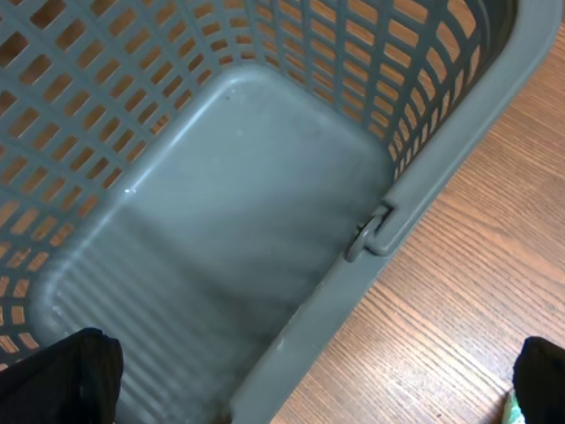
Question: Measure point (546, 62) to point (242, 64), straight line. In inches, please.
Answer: Around 13 inches

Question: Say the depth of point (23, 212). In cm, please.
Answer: Around 38 centimetres

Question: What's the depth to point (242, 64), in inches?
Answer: Around 18 inches

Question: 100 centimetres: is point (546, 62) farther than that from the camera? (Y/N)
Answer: N

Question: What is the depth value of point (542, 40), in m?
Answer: Around 0.16 metres

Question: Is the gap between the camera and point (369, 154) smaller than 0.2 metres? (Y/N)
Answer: N

